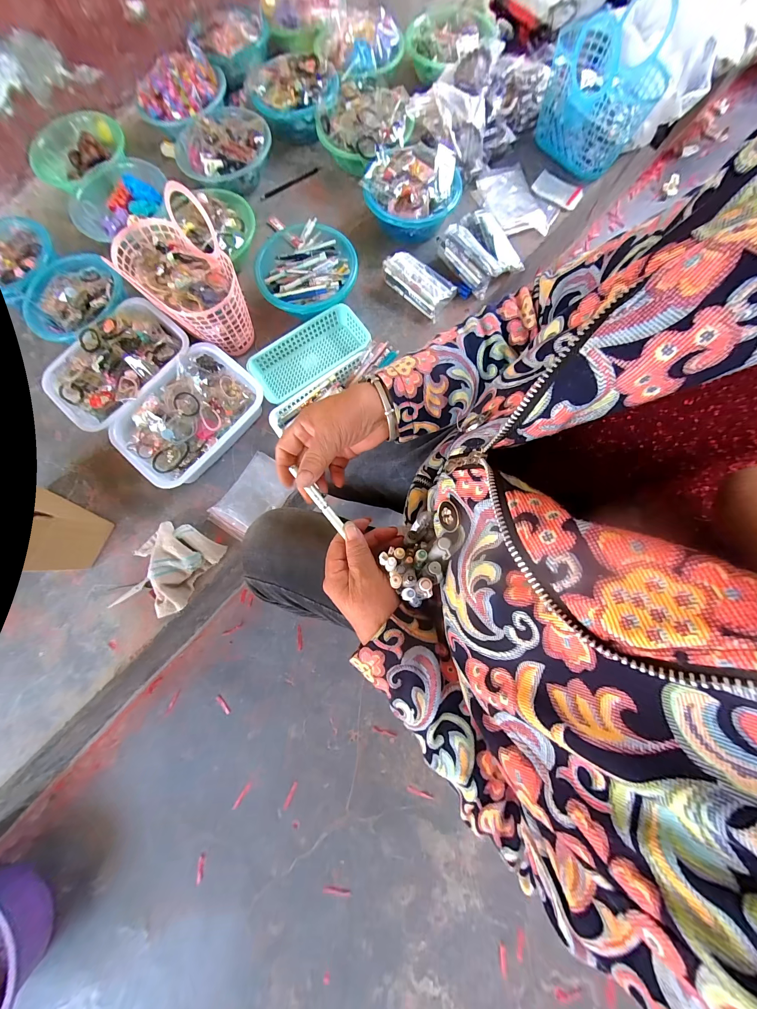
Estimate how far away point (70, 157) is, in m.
0.847
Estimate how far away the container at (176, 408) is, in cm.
68.8
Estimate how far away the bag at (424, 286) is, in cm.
75.6
